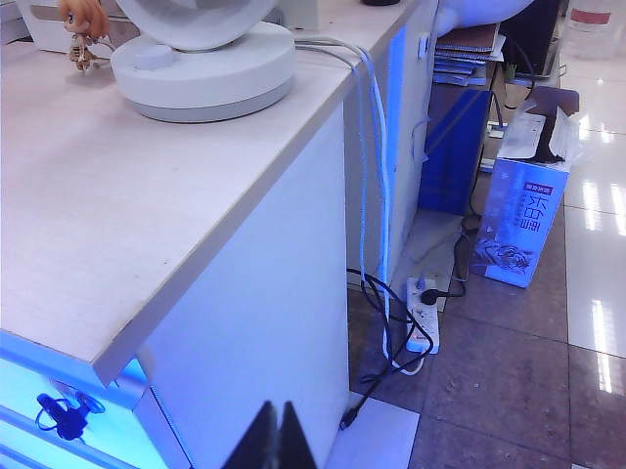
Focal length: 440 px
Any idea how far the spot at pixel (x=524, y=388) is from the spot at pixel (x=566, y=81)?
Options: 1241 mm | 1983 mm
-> 1983 mm
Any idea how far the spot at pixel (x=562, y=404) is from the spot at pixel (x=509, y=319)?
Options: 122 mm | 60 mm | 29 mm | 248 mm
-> 248 mm
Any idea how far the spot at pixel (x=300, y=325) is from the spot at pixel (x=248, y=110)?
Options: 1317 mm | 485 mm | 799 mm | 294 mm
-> 294 mm
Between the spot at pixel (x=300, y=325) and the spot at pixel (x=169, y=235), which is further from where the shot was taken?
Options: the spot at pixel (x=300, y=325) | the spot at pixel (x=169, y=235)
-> the spot at pixel (x=300, y=325)
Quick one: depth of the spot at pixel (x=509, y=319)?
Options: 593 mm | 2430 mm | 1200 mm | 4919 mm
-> 1200 mm
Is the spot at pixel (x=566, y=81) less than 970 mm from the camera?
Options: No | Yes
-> No
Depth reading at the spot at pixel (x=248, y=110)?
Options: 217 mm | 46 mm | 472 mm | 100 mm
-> 472 mm
